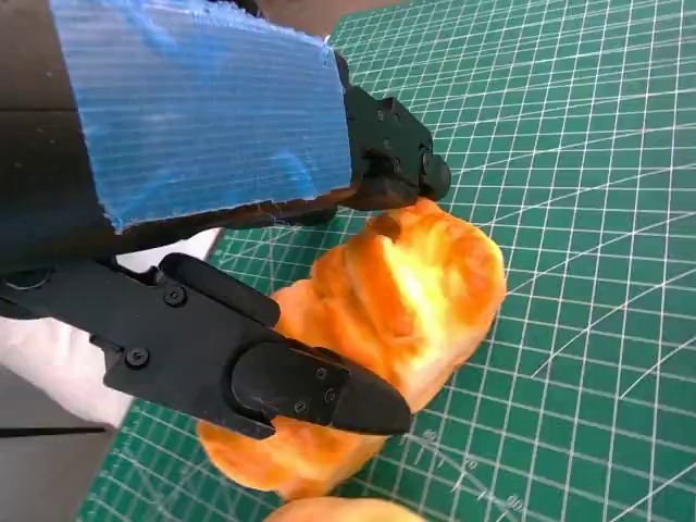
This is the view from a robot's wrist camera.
> How much further from the lens than the spot at (365, 502) is the spot at (480, 65)? Reply in plain English.
The extra depth of the spot at (480, 65) over the spot at (365, 502) is 110 mm.
> I'd like the distance from the camera to the spot at (240, 465). Reply in plain English.
The scene depth at the spot at (240, 465) is 127 mm.
> Distance from camera: which is greater, the spot at (413, 432) or the bread at pixel (402, 294)? Reply in plain English.
Seen from the camera, of the spot at (413, 432) and the bread at pixel (402, 294) the further one is the spot at (413, 432).
> How far is the spot at (413, 330) from where the picture was taken? Reply in plain English.
From where the picture was taken, the spot at (413, 330) is about 126 mm away.
> Distance of the spot at (370, 16) from the lens? Reply in plain English.
The image puts the spot at (370, 16) at a depth of 302 mm.
> What's the camera depth reading for the spot at (582, 45)? Reply in plain English.
Judging by eye, the spot at (582, 45) is 204 mm from the camera.
